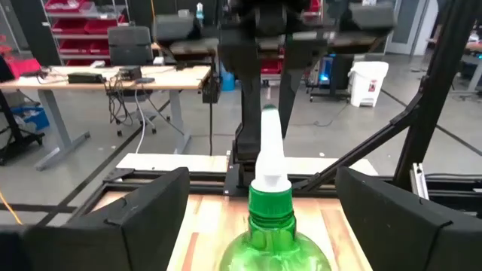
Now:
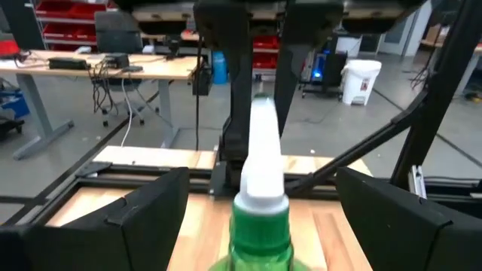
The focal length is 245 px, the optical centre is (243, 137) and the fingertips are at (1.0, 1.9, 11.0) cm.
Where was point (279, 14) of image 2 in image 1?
[280, 45]
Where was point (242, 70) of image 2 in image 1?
[254, 88]
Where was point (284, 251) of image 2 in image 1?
[288, 219]
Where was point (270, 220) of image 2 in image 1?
[277, 195]
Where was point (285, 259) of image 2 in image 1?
[289, 226]
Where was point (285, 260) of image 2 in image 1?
[290, 226]
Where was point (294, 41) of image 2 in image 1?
[291, 66]
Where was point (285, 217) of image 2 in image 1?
[288, 194]
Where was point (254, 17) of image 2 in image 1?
[262, 47]
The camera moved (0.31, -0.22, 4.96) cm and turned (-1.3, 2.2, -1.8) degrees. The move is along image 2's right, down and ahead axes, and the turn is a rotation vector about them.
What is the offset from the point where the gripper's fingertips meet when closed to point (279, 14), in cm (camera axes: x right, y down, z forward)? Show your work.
Same point in image 1: (280, 45)
Lens distortion: small
Corrected for the turn = (280, 45) rotated by (1.3, -2.2, 1.8) degrees = (274, 40)
Shift in y = 40 − 14 = 26 px
Pixels from centre = 40 − 137 = -97 px
Depth = (focal length × move down − pixels from centre × move ahead) ÷ shift = (245 × (-0.22) − (-97) × 4.96) ÷ 26 = (-53.9 − (-481.12)) ÷ 26 = 427.22 ÷ 26 = 16.4 cm
Right of the camera = (x − centre x) × depth ÷ focal length = (279 − 243) × 16.4 ÷ 245 = 2.4 cm
Down from the camera = (y − centre y) × depth ÷ focal length = (14 − 137) × 16.4 ÷ 245 = -8.2 cm
Offset = (right, down, depth) − fingertips = (2.4, -8.2, 16.4) − (1.0, 1.9, 11.0) = (1.4, -10.1, 5.4) cm
Between the fingers? no
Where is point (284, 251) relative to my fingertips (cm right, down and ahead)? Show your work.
Same point in image 1: (288, 219)
Lens distortion: small
Corrected for the turn = (288, 219) rotated by (1.3, -2.2, 1.8) degrees = (276, 214)
Shift in y = 214 − 251 = -37 px
Pixels from centre = 214 − 137 = 77 px
Depth = (focal length × move down − pixels from centre × move ahead) ÷ shift = (245 × (-0.22) − 77 × 4.96) ÷ (-37) = (-53.9 − 381.92) ÷ (-37) = -435.82 ÷ (-37) = 11.8 cm
Right of the camera = (x − centre x) × depth ÷ focal length = (284 − 243) × 11.8 ÷ 245 = 2.0 cm
Down from the camera = (y − centre y) × depth ÷ focal length = (251 − 137) × 11.8 ÷ 245 = 5.5 cm
Offset = (right, down, depth) − fingertips = (2.0, 5.5, 11.8) − (1.0, 1.9, 11.0) = (1.0, 3.6, 0.8) cm
Between the fingers? no
